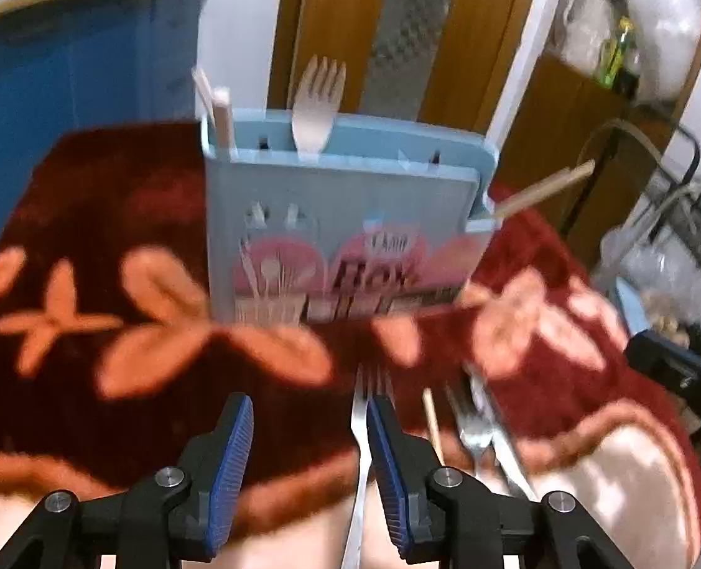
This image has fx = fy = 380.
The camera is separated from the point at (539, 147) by 1047 mm.
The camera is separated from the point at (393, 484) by 76 mm.
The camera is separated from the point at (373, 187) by 185 mm.
